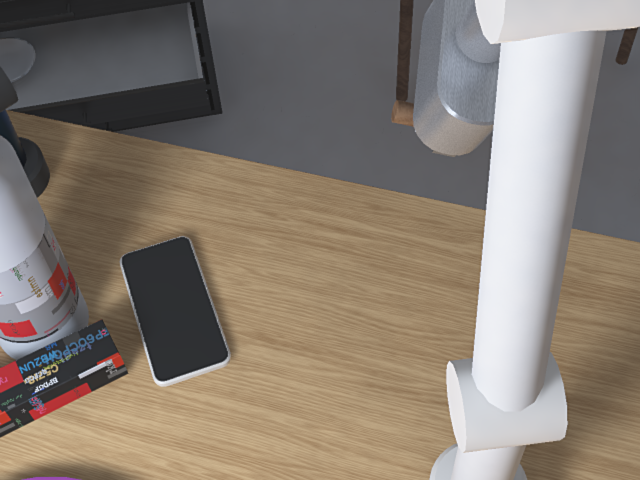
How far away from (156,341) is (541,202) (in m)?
0.499

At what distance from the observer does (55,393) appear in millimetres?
845

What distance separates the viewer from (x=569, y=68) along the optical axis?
0.429 m

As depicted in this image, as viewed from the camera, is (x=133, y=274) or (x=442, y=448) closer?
(x=442, y=448)

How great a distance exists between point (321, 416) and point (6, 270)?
11.77 inches

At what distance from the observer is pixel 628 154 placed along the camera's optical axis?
6.943 feet

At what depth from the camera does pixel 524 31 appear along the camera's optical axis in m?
0.409

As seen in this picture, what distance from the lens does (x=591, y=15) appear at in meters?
0.403

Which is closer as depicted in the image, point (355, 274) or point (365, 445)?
point (365, 445)

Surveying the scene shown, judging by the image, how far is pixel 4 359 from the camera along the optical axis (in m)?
0.897

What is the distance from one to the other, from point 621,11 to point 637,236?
1.680 meters

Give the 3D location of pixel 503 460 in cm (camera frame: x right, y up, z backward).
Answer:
(12.9, -15.5, -67.1)

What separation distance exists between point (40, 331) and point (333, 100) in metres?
1.471

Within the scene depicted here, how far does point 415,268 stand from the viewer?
36.93 inches

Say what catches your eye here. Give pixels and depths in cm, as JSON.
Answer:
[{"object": "phone", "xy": [174, 311], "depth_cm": 91.0}]

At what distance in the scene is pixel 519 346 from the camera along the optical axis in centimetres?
56.7

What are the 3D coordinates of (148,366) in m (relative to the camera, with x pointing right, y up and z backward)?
(-0.159, -0.118, -0.888)

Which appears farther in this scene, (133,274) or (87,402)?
(133,274)
